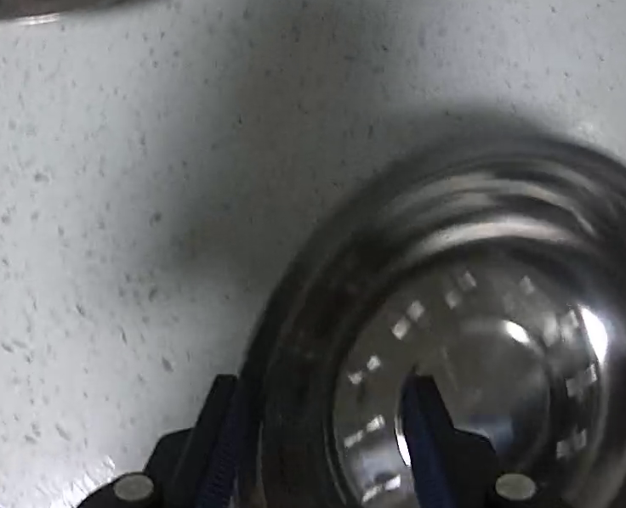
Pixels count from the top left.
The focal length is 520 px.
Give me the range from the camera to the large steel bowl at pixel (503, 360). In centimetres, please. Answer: 17.1
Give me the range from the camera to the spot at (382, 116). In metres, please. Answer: 0.186
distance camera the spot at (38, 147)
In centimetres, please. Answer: 15.4
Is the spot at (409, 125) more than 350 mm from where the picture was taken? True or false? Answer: false
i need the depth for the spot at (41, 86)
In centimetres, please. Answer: 15.6
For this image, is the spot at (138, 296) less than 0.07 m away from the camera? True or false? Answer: false
